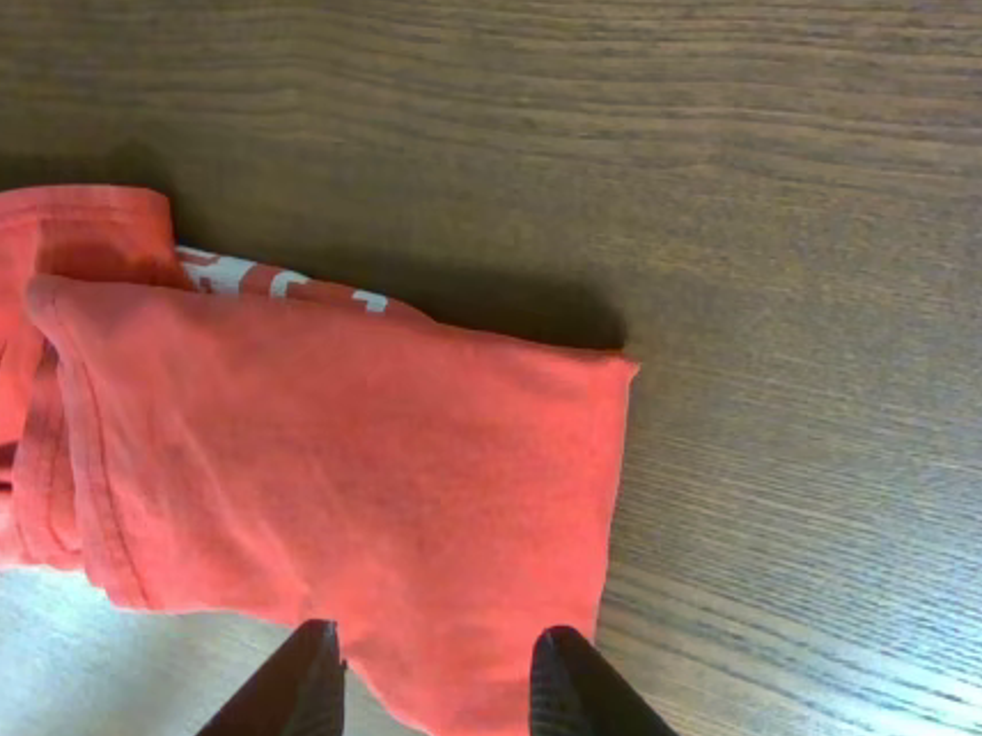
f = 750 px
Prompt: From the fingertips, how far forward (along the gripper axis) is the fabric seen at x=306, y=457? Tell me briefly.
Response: Still 16.3 centimeters.

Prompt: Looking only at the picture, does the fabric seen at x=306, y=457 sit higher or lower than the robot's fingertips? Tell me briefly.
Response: The fabric seen at x=306, y=457 is higher in the picture.

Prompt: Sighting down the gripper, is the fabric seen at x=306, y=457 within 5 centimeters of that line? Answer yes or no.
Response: No

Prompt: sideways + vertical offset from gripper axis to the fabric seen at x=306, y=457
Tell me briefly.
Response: Move 4.7 centimeters to the left and 6.4 centimeters down.

